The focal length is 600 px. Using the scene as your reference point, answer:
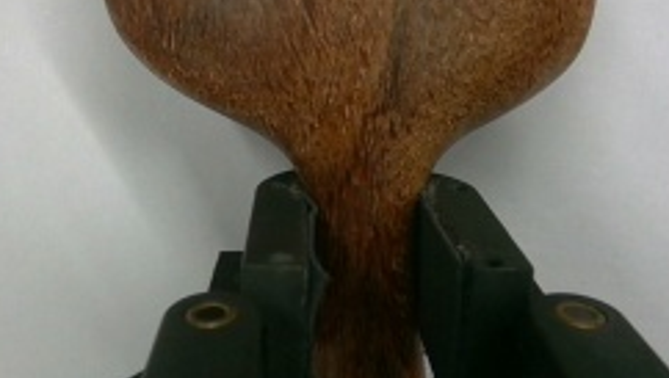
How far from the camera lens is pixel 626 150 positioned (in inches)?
5.23

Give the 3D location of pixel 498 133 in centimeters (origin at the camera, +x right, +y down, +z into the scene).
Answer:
(3.5, -1.2, 13.0)

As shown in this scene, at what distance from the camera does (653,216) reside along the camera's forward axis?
0.132 meters

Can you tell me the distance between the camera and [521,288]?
0.071 m

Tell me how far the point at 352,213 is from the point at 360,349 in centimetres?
2.0

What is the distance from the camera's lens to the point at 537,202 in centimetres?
12.9

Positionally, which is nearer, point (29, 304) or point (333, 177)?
point (333, 177)

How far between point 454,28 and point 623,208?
76 millimetres

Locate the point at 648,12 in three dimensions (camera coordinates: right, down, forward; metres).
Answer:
(0.070, -0.040, 0.136)

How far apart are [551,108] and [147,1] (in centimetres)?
9.1

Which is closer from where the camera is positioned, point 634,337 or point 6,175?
point 634,337

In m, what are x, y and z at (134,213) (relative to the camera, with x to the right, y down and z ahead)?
(-0.040, 0.005, 0.119)

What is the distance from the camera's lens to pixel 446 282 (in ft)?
0.248

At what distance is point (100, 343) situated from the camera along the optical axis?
11.6 cm

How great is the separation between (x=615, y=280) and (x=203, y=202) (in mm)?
88

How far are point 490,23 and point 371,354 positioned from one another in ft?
0.159

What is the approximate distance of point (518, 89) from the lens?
0.268 ft

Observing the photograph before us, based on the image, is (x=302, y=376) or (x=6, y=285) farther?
(x=6, y=285)

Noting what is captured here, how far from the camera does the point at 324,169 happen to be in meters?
0.082

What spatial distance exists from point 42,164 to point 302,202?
0.210 feet

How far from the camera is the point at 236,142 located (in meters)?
0.122
